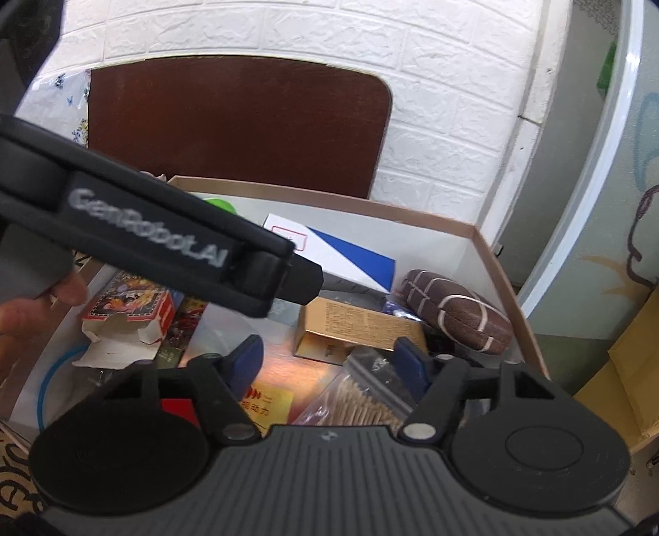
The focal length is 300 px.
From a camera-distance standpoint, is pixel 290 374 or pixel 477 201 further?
pixel 477 201

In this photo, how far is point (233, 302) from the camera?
76 mm

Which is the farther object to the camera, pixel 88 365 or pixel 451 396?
pixel 88 365

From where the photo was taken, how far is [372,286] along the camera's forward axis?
0.809ft

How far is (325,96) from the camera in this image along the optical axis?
0.348 m

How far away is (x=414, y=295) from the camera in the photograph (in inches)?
9.29

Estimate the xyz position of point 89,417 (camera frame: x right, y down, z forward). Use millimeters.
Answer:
(-56, 35, 49)

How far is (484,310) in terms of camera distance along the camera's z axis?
168 millimetres

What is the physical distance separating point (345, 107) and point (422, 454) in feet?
1.275

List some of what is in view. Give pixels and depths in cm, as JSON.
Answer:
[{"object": "red card box", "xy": [127, 309], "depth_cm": 15.5}, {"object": "gold carton", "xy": [363, 330], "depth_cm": 17.6}]

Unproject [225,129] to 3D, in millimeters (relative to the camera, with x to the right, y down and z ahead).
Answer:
(-145, -193, 380)

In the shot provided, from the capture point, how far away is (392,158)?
17.29 inches

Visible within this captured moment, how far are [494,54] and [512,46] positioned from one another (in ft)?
0.125

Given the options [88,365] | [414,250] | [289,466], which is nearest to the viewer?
[289,466]

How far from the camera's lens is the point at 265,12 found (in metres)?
0.311

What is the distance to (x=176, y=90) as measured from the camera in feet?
1.133

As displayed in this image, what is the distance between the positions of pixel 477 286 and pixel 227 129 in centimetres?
36.8

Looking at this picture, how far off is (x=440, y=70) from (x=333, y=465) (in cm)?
46.6
